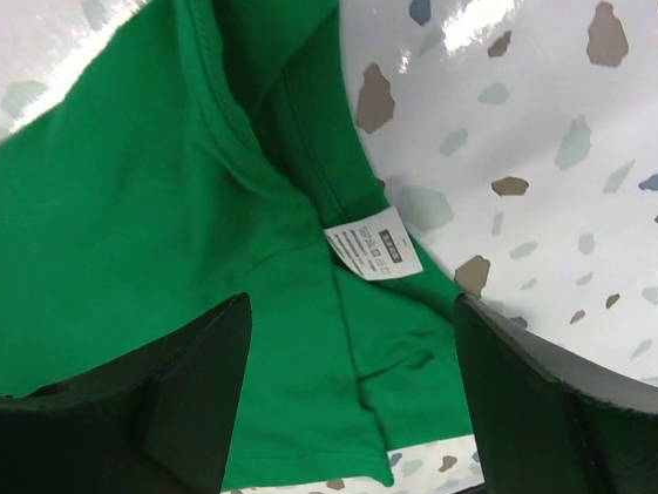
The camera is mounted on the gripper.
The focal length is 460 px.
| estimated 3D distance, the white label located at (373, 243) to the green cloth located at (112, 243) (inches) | 3.9 |
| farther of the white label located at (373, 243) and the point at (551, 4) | white label located at (373, 243) |
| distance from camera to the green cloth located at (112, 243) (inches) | 7.0 |
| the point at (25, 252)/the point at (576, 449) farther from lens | point at (25, 252) |
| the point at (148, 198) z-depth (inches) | 6.5 |
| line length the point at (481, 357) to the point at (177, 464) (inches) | 2.9 |
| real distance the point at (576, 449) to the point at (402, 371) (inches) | 6.4 |
